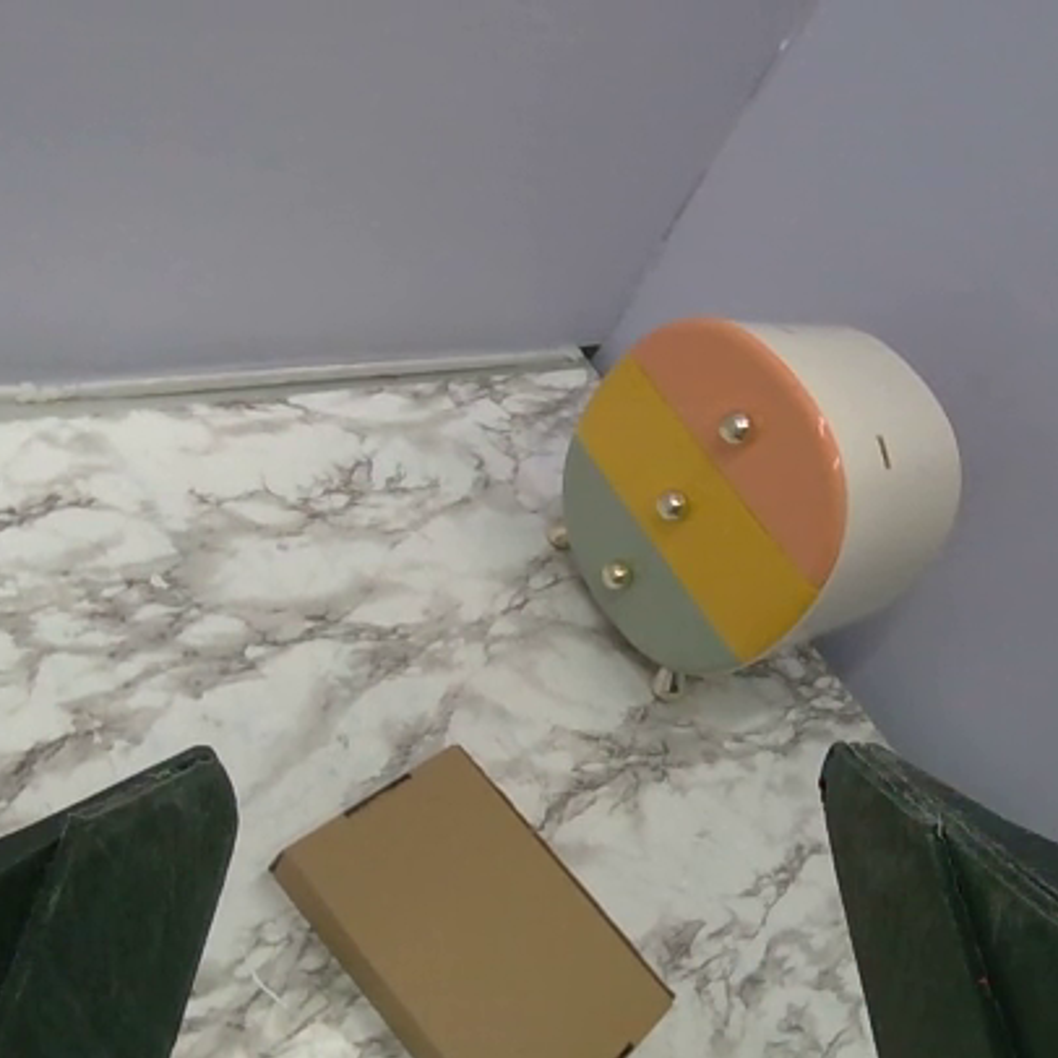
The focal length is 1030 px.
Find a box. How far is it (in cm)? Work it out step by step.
Location: (483, 952)
Edges: (389, 1021), (571, 876)
Apparent size = √((571 - 389)² + (1021 - 876)²) = 233 px
Physical size ≈ 13.3 cm
Distance = focal length · physical size / apparent size = 1030 · 13.3 / 233 = 58.8 cm
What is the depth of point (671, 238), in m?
0.975
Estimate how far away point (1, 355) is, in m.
0.650
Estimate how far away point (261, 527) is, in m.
0.696
